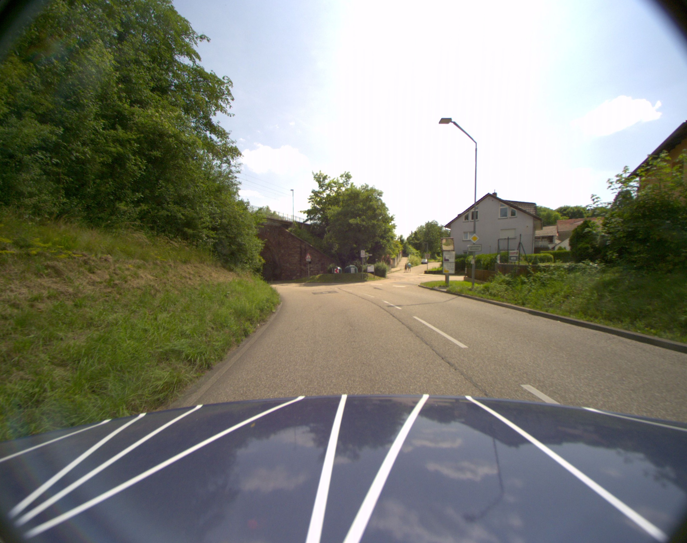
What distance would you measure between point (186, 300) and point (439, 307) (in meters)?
8.21

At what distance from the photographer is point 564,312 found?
6.73 metres

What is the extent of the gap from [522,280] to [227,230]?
13.5 m

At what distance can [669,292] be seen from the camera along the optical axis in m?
5.54

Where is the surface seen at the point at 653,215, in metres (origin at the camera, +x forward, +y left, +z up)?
(6.61, -8.45, 1.60)

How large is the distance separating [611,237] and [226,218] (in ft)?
47.1

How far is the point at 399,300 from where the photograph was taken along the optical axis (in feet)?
38.8

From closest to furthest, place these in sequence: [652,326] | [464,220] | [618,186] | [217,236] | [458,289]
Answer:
[652,326]
[618,186]
[217,236]
[458,289]
[464,220]

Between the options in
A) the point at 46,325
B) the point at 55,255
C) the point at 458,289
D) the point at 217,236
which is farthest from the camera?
the point at 458,289

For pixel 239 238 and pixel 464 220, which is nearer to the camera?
pixel 239 238

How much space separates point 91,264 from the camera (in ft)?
15.2

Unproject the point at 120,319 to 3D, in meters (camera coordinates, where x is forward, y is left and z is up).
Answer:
(3.87, 3.60, -0.73)

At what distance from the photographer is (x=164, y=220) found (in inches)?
272

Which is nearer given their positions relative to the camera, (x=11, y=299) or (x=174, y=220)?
(x=11, y=299)

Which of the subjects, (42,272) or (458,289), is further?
(458,289)

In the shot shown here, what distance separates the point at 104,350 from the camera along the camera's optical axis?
116 inches

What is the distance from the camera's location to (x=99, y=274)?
459 cm

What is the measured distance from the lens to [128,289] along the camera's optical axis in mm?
4800

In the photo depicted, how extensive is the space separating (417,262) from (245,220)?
56.1 m

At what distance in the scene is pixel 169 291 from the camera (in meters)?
5.69

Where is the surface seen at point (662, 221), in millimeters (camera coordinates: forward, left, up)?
(6377, -8398, 1383)

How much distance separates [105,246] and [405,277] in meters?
27.7

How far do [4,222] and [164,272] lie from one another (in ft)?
8.81
